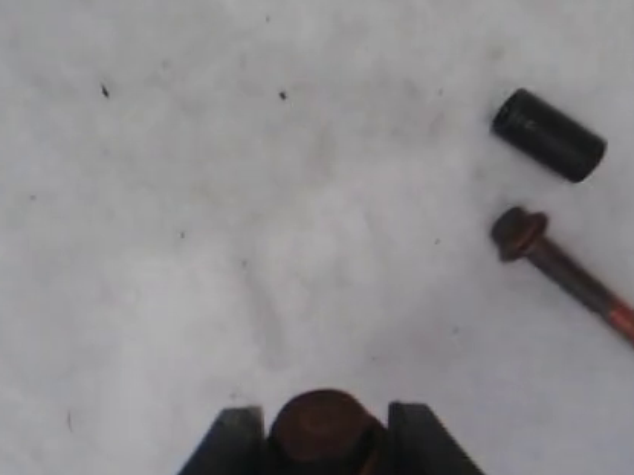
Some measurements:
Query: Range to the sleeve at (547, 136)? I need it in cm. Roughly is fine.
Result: 21 centimetres.
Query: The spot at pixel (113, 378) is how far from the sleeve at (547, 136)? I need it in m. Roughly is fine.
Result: Just about 0.14 metres.
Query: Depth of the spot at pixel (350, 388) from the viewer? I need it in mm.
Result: The camera is 222 millimetres from the spot at pixel (350, 388).
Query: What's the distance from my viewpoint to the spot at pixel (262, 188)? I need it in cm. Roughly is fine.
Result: Maybe 22 centimetres.
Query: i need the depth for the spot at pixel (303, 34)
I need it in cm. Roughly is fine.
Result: Estimated at 22 centimetres.
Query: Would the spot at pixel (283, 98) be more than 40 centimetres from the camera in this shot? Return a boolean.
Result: false
